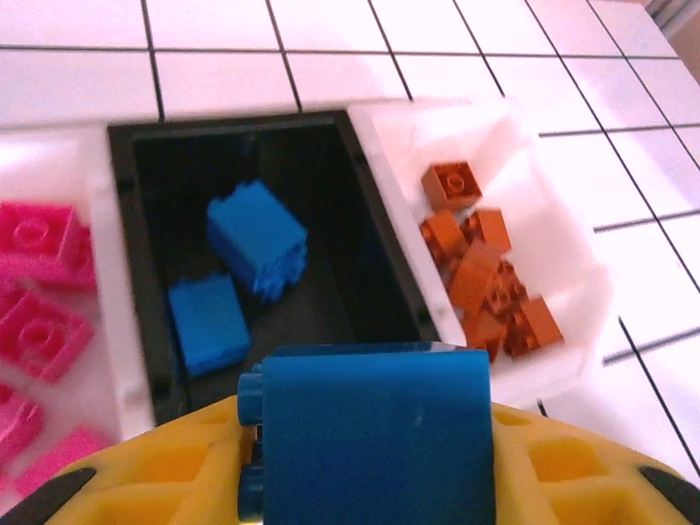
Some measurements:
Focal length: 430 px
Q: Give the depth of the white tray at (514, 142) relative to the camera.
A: I'd say 0.276 m.
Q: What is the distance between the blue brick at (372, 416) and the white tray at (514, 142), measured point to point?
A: Close to 0.252 m.
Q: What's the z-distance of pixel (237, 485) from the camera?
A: 0.078 m.
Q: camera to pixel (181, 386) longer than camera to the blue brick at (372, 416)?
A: Yes
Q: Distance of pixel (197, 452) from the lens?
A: It's about 0.070 m away.
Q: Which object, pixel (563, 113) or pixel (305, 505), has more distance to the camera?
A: The more distant is pixel (563, 113).
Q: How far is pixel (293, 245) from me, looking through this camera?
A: Roughly 0.209 m from the viewpoint.
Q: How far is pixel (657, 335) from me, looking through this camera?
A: It's roughly 0.332 m from the lens.
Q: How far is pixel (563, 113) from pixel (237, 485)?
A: 0.450 m or so.
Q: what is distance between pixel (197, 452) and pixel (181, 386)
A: Close to 0.110 m.
